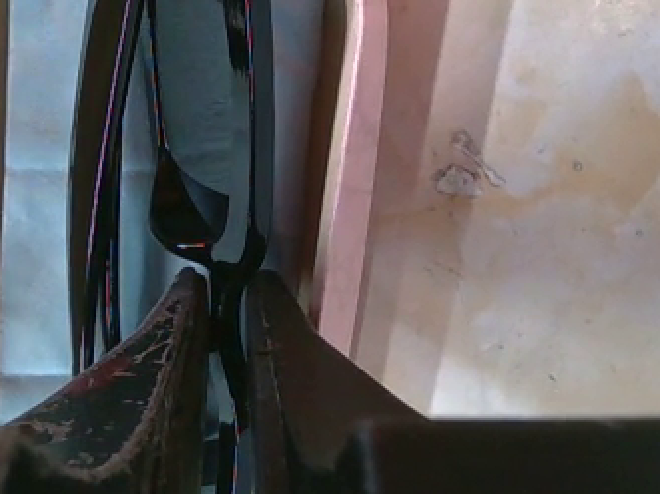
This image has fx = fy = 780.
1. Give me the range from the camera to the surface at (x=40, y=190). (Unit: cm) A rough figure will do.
That's 15cm.
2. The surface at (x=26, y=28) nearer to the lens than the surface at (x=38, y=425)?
No.
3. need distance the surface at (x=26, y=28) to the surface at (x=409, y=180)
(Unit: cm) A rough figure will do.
Close to 8cm.
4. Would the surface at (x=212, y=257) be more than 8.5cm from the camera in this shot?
Yes.
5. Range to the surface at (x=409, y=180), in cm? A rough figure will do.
Its depth is about 14cm.
